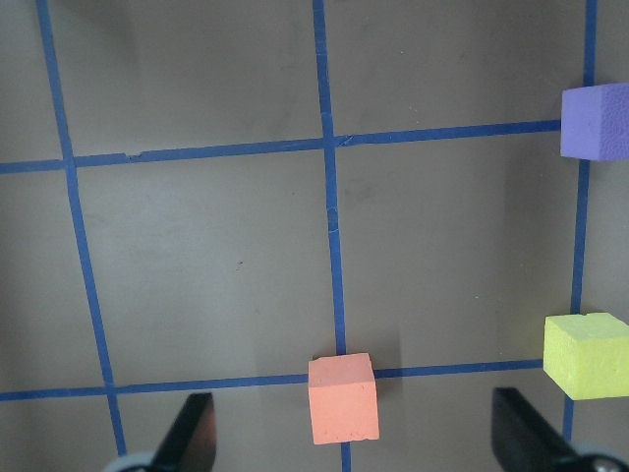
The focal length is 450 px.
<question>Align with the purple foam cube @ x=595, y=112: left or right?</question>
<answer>right</answer>
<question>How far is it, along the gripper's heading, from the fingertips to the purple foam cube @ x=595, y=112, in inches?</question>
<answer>8.6 inches</answer>
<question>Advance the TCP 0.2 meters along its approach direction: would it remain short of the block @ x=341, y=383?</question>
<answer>yes</answer>
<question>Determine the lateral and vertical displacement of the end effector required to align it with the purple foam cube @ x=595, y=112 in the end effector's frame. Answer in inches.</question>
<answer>right: 8.4 inches / up: 5.5 inches</answer>
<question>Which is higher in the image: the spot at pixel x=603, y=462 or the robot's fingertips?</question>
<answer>the robot's fingertips</answer>
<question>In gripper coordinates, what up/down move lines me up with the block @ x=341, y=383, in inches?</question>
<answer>down: 3.9 inches</answer>
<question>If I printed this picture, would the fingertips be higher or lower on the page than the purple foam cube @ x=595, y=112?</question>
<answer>lower</answer>
